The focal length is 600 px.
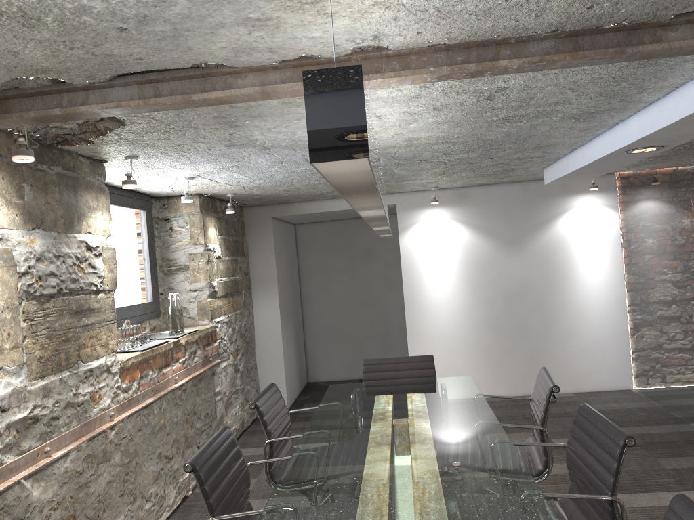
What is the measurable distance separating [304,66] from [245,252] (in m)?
4.33

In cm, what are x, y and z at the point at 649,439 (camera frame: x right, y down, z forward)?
(224, 133, 445)

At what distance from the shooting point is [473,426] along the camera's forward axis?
2715 millimetres

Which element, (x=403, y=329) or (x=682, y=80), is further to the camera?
(x=403, y=329)

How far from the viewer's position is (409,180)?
205 inches

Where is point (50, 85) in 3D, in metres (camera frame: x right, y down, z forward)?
(-0.97, -0.57, 1.98)

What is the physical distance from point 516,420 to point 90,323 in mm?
3678

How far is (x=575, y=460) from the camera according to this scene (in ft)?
7.83

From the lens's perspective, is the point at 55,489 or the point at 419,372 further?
the point at 419,372

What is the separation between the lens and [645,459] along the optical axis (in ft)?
13.3

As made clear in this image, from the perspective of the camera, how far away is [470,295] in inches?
239

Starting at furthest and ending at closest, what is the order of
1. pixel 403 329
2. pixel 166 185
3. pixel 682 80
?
pixel 403 329, pixel 166 185, pixel 682 80

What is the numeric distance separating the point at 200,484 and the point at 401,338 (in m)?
5.50

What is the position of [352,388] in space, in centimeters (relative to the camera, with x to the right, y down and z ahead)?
(4, 80, 372)

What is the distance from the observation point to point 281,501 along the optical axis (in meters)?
2.04

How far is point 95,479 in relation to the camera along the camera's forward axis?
2890 millimetres

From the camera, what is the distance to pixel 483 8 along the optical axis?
1607mm

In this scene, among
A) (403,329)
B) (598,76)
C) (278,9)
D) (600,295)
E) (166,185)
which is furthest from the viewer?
(403,329)

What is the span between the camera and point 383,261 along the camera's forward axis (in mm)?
7506

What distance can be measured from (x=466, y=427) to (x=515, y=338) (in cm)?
352

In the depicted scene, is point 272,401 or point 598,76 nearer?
point 598,76

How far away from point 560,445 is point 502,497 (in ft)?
2.40

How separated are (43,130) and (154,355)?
5.24 feet
